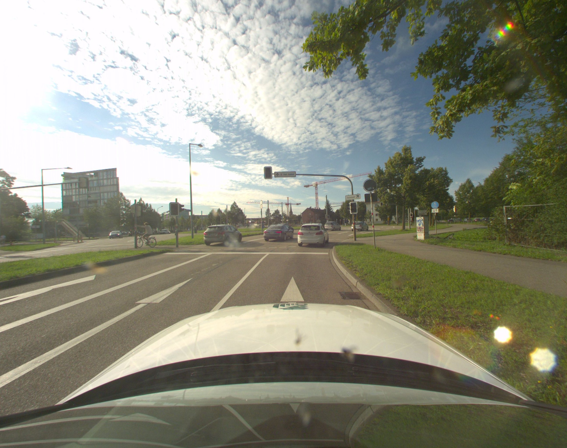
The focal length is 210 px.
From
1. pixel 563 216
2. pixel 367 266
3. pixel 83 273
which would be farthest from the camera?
pixel 563 216

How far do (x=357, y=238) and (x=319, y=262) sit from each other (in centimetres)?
1161

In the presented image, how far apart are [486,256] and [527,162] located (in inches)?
207

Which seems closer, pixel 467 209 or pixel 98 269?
pixel 98 269

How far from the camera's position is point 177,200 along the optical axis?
1533 centimetres

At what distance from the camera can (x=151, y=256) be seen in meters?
10.8

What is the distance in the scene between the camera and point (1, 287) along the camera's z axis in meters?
5.40

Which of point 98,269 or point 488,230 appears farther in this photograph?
point 488,230

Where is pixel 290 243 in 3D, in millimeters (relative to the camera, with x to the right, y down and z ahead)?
(213, 1583, 16598)

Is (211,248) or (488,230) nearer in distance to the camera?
(488,230)

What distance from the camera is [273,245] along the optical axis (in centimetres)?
1547

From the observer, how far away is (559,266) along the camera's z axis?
17.9 ft

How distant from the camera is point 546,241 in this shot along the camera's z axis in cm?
852

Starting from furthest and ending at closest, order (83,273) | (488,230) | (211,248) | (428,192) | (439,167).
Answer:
(439,167), (428,192), (211,248), (488,230), (83,273)

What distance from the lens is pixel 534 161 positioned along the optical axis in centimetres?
825

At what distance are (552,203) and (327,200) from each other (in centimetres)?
5047

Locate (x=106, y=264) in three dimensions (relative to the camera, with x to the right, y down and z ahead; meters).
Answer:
(-7.20, 1.62, 8.43)

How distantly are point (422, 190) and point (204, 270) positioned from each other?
23.5 metres

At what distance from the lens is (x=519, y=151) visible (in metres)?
5.44

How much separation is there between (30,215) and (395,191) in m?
121

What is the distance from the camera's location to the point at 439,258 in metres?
7.51

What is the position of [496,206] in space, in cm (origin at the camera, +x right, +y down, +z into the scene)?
(1184, -90, 1201)

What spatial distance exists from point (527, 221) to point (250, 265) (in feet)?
43.9
